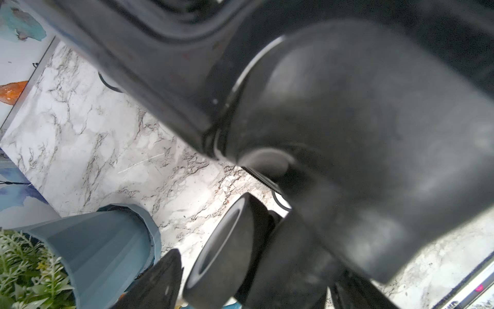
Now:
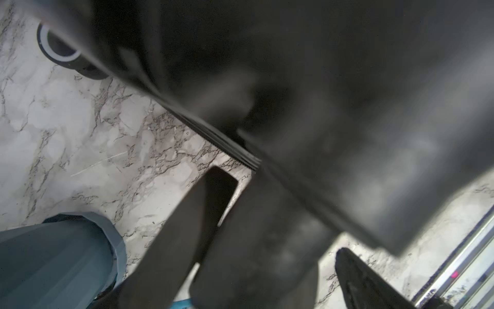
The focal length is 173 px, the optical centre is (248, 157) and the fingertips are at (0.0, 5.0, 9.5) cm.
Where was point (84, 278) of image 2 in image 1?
[129, 261]
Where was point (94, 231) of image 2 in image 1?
[137, 221]
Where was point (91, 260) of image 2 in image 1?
[134, 246]
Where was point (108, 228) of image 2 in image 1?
[148, 219]
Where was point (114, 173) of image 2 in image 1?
[152, 172]
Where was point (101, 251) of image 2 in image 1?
[142, 239]
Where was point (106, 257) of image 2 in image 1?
[145, 244]
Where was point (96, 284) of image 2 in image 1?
[137, 267]
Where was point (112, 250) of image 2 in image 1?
[150, 238]
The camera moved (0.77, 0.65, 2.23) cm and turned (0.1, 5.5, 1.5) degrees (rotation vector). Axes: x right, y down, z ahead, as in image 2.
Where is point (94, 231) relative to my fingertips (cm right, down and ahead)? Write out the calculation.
Same point in image 1: (137, 221)
Lens distortion: small
Without the rotation = (137, 221) rotated by (-0.1, -5.5, -1.5) degrees = (114, 229)
Disparity in x = 114 − 94 = 20 px
Pixels from centre = 114 − 248 = -134 px
Depth = (focal length × move right − pixels from centre × move ahead) ÷ disparity = (173 × 0.77 − (-134) × 2.23) ÷ 20 = (133.21 − (-298.82)) ÷ 20 = 432.03 ÷ 20 = 21.6 cm
Right of the camera ≈ -19.3 cm
Down from the camera ≈ 8.7 cm
Offset = (right, down, depth) − fingertips = (-19.3, 8.7, 21.6) − (0.0, 5.0, 9.5) = (-19.3, 3.7, 12.1) cm
Between the fingers? no
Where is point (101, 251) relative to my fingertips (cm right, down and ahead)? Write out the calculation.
Same point in image 1: (142, 239)
Lens distortion: small
Without the rotation = (142, 239) rotated by (-0.1, -5.5, -1.5) degrees = (120, 248)
Disparity in x = 120 − 101 = 19 px
Pixels from centre = 120 − 248 = -128 px
Depth = (focal length × move right − pixels from centre × move ahead) ÷ disparity = (173 × 0.77 − (-128) × 2.23) ÷ 19 = (133.21 − (-285.44)) ÷ 19 = 418.65 ÷ 19 = 22.0 cm
Right of the camera ≈ -18.8 cm
Down from the camera ≈ 11.3 cm
Offset = (right, down, depth) − fingertips = (-18.8, 11.3, 22.0) − (0.0, 5.0, 9.5) = (-18.8, 6.3, 12.5) cm
Between the fingers? no
